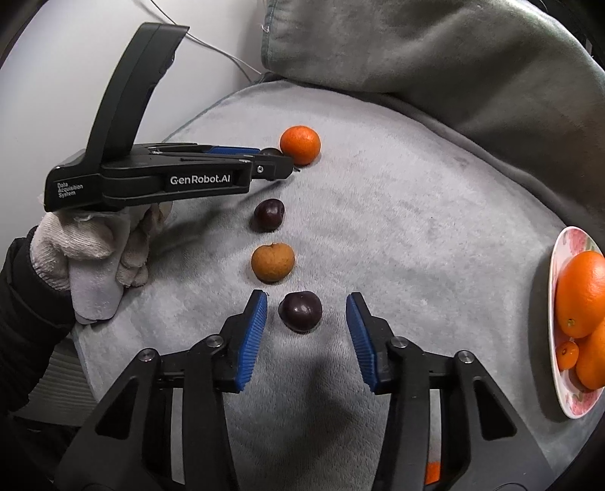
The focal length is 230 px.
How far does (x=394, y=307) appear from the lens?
5.25 inches

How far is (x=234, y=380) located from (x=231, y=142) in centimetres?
24.0

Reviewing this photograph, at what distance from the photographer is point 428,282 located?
0.138 m

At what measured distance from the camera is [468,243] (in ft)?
0.486

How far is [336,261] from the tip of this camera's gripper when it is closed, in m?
0.039

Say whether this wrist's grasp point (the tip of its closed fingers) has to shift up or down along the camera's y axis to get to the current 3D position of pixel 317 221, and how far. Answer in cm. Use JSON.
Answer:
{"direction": "up", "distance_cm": 4.9}

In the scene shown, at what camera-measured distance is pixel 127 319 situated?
5.47 inches

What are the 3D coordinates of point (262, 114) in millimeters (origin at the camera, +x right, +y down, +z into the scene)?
(-52, -157, 262)

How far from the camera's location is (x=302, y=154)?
0.193 metres

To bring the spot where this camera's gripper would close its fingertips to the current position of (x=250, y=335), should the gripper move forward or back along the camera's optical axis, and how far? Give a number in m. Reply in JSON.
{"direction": "back", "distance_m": 0.045}

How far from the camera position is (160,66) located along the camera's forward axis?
7.6 cm

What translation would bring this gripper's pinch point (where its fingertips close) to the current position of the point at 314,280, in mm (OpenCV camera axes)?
(5, -10, 19)

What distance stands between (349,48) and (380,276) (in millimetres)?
267

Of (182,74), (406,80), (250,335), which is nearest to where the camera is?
(250,335)

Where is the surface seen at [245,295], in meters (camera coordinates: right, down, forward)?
(-0.039, 0.037, 0.146)

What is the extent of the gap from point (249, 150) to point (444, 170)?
0.183 m

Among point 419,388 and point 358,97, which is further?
point 358,97

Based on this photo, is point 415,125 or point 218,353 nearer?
point 218,353

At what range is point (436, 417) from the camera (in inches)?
3.56

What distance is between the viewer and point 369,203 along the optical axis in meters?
0.176

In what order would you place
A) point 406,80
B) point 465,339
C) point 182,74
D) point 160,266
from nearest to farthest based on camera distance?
point 465,339
point 160,266
point 406,80
point 182,74

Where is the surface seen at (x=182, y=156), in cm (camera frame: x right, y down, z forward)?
(-6.8, -4.5, 11.1)

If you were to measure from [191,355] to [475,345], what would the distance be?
0.159 metres

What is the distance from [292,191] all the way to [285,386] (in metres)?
0.146

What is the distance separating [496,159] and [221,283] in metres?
0.305

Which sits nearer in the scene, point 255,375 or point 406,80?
point 255,375

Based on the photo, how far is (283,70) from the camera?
0.278m
